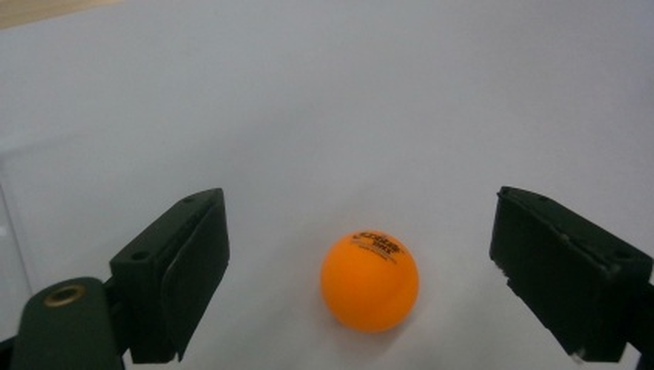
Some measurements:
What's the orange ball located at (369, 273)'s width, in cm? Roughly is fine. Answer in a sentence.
The real-world width of the orange ball located at (369, 273) is close to 4cm.
